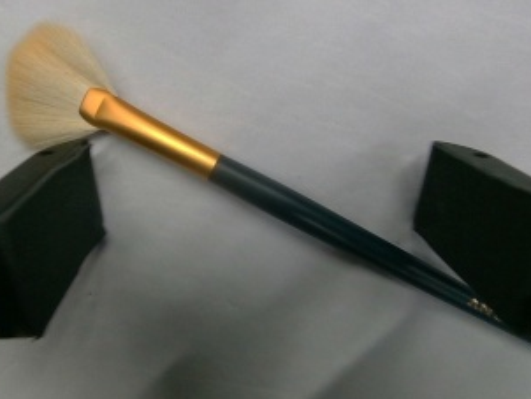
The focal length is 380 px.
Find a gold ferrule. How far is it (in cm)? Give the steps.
Position in the image: (109, 113)
Endpoints: (83, 100), (213, 165)
Span in pixels = √((213 − 83)² + (165 − 100)²) = 145 px
True span ≈ 3.6 cm
Distance = focal length × true span ÷ span in pixels = 380 × 3.6 ÷ 145 = 9.4 cm
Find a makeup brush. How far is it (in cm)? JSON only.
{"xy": [65, 104], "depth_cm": 9.6}
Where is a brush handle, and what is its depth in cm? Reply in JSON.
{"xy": [254, 187], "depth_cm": 9.5}
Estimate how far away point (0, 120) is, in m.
0.098
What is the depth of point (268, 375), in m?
0.099
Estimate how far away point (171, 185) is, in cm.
9.9
